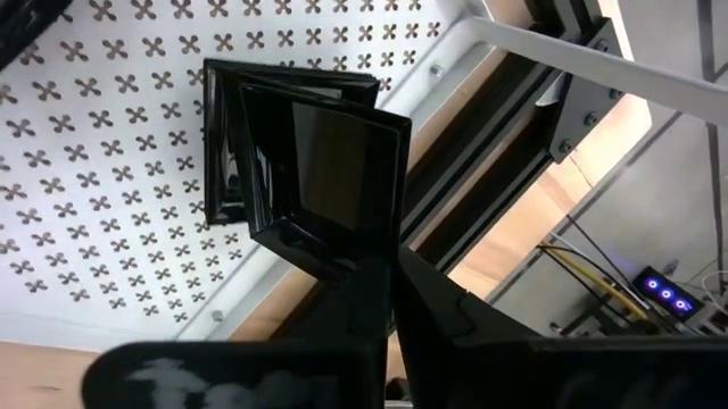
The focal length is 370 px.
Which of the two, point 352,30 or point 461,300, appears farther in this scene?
point 352,30

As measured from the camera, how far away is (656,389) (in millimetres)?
37

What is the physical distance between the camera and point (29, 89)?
4.52 inches

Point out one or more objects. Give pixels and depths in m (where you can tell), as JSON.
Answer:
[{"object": "square plate", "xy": [334, 170]}, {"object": "white tray", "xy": [104, 103], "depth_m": 0.125}]

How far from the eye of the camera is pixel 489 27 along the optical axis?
16.0 centimetres

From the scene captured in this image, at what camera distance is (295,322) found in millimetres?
243

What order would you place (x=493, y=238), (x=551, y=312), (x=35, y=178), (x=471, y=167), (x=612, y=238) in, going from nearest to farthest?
(x=35, y=178), (x=471, y=167), (x=493, y=238), (x=612, y=238), (x=551, y=312)

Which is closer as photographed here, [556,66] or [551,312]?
[556,66]

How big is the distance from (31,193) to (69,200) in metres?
0.011

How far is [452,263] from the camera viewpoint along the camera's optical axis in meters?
0.251

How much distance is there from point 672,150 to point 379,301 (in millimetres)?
2616

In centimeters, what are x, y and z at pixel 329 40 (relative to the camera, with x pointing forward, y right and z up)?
(14.7, -1.3, 6.5)

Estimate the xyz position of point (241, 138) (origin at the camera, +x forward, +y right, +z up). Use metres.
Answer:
(0.127, -0.041, 0.022)

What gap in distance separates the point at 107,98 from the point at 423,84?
12.9 centimetres

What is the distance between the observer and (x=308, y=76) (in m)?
0.130

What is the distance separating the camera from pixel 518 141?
228 millimetres

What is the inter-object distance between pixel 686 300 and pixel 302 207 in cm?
361.3

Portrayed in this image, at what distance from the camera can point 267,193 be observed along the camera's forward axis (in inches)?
5.19
